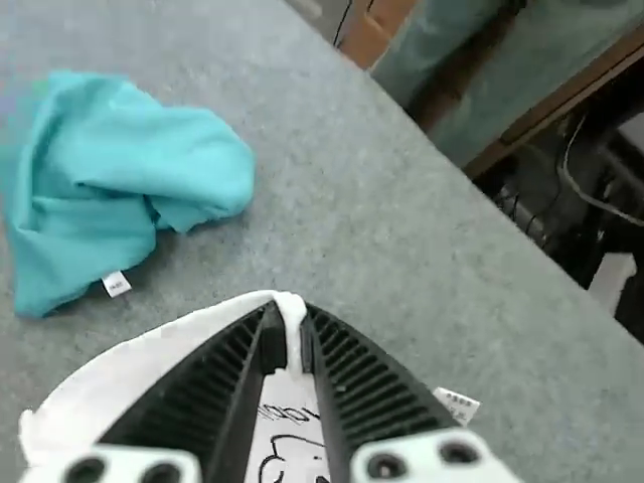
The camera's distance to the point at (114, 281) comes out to 28.8 cm.
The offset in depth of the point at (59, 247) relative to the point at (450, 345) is -10.9 cm.
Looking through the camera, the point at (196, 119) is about 33.0 cm away.
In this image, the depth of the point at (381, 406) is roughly 9.0 cm.
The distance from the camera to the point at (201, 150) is 32.1 cm.
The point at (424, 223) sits 41.9 cm from the camera.
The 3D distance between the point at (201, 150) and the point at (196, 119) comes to 2.6 cm.
